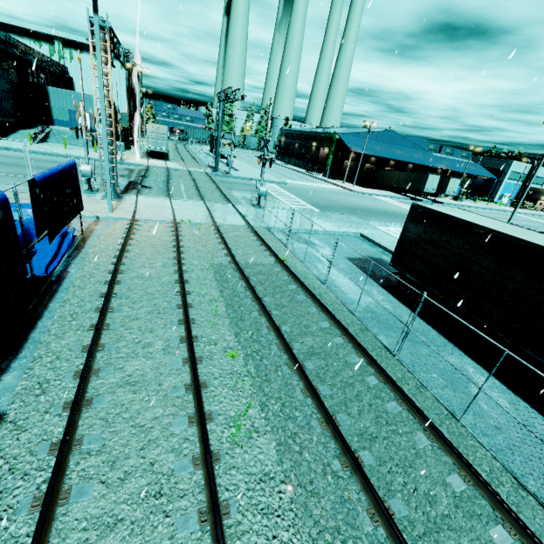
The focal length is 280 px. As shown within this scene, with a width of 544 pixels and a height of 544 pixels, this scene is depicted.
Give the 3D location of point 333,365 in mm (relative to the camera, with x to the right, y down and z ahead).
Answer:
(1570, 2396, 7209)

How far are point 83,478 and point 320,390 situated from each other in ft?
14.5

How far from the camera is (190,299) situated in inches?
342

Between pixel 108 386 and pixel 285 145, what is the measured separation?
3025 inches

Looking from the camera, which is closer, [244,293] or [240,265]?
[244,293]

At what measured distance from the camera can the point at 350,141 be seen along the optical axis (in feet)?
165

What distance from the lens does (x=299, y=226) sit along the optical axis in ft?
61.7

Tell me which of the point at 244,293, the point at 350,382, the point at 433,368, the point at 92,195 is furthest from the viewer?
the point at 92,195

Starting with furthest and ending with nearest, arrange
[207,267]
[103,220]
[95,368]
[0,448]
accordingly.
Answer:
[103,220]
[207,267]
[95,368]
[0,448]

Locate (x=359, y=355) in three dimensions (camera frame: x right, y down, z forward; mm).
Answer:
(2359, 2261, 7587)

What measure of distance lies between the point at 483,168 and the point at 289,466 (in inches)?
3599

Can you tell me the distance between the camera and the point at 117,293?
8277 millimetres

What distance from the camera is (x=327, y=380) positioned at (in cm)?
670

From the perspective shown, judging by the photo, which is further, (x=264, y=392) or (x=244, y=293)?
(x=244, y=293)

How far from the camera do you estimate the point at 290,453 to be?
505 centimetres

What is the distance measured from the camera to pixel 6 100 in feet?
107

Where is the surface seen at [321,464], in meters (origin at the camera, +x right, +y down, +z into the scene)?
(0.87, 3.36, 4.92)

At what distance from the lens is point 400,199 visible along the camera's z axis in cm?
4469

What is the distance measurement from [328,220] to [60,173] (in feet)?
56.3

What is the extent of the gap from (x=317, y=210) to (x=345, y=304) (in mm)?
17200

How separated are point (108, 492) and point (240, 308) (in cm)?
541

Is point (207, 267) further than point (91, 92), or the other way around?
point (91, 92)

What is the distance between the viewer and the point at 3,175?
738 inches
